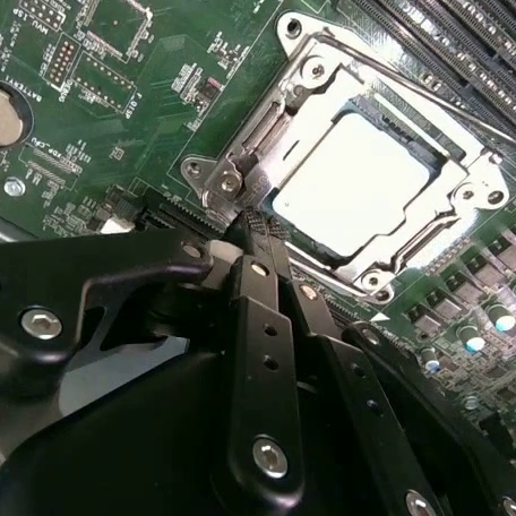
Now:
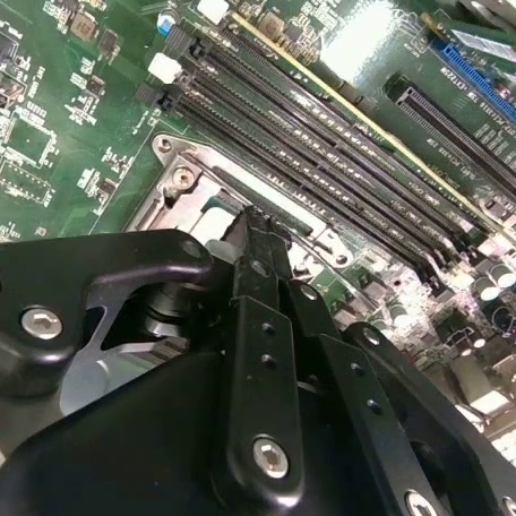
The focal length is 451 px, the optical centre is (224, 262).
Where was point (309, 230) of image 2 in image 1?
[461, 154]
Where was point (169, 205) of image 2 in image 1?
[290, 111]
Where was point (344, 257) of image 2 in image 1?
[500, 194]
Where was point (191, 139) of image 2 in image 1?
[328, 21]
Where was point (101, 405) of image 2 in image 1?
on the gripper
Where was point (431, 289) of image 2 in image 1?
out of view
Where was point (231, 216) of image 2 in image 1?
[370, 128]
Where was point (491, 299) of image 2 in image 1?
out of view
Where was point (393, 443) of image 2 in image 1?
on the gripper
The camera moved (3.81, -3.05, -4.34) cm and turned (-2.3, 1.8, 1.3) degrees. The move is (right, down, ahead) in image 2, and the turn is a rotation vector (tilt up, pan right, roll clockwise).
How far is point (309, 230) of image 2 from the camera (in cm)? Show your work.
Match in image 1: (461, 154)
Lens distortion: small
With the camera's turn undone = (461, 154) rotated by (2.3, -1.8, -1.3) degrees = (443, 131)
Parallax in x = 443 − 309 = 134 px
Pixels from centre = 443 − 224 = 219 px
Depth = (focal length × move right − pixels from centre × move ahead) ÷ parallax = (451 × 3.81 − 219 × (-4.34)) ÷ 134 = (1718.31 − (-950.46)) ÷ 134 = 2668.77 ÷ 134 = 19.9 cm
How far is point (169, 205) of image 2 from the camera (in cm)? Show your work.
Match in image 1: (290, 111)
Lens distortion: small
With the camera's turn undone = (290, 111) rotated by (2.3, -1.8, -1.3) degrees = (273, 90)
Parallax in y = 90 − 205 = -115 px
Pixels from centre = 90 − 262 = -172 px
Depth = (focal length × move down − pixels from centre × move ahead) ÷ parallax = (451 × (-3.05) − (-172) × (-4.34)) ÷ (-115) = (-1375.55 − 746.48) ÷ (-115) = -2122.03 ÷ (-115) = 18.5 cm
